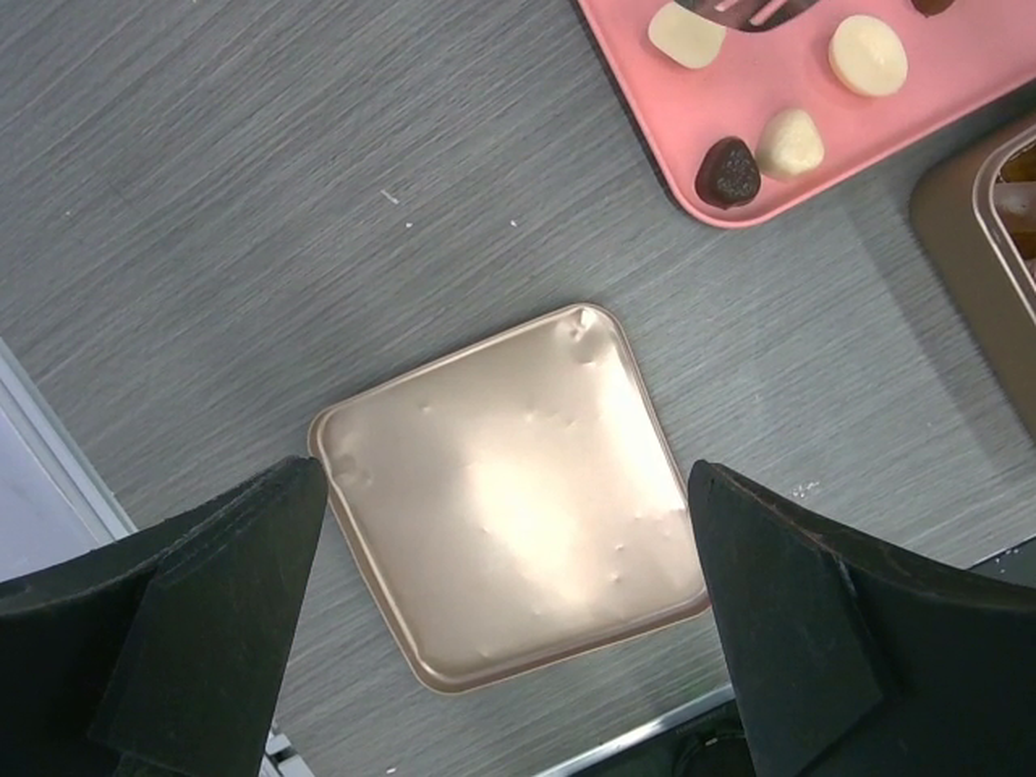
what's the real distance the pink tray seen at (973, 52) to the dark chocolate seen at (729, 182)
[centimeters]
Best guess: 12.7cm.

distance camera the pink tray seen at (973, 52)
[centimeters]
Looks like 29.5cm.

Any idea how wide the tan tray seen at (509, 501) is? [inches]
Best guess: 7.4in.

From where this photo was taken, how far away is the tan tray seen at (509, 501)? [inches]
14.1in or so.

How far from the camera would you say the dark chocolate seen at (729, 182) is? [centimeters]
About 30.2cm from the camera.

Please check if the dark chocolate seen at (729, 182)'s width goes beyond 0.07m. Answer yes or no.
no

